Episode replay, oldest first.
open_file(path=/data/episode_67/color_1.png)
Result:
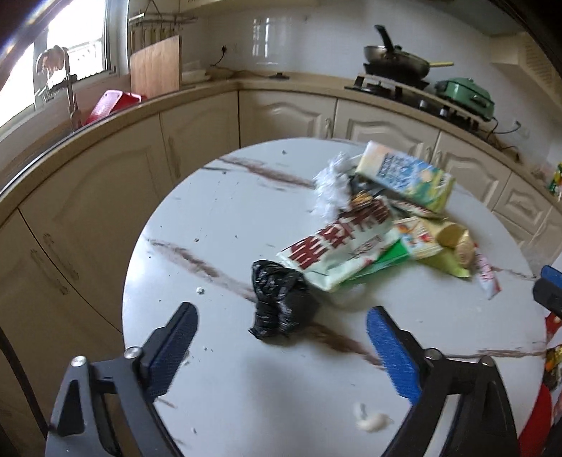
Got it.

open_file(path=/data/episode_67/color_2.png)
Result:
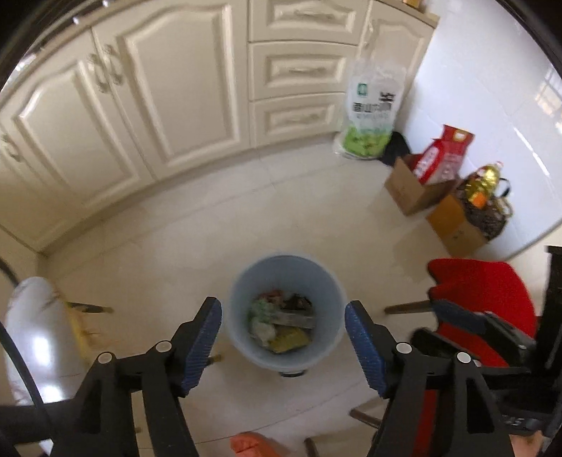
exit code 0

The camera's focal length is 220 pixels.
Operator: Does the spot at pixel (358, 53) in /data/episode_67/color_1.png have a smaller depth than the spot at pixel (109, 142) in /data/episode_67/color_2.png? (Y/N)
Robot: N
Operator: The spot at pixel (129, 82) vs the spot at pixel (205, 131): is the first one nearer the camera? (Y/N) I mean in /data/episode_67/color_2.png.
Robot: Y
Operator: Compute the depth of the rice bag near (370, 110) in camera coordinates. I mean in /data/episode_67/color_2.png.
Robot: 67.0 cm
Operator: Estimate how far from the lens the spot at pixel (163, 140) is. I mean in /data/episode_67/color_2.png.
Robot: 52.9 cm
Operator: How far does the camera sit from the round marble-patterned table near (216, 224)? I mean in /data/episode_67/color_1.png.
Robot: 27.6 cm
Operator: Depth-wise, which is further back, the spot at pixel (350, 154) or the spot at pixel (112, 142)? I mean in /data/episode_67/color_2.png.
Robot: The spot at pixel (350, 154)
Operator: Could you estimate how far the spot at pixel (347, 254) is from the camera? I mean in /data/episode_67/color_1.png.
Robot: 22.9 cm
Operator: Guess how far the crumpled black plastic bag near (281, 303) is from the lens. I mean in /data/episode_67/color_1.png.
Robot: 16.9 cm
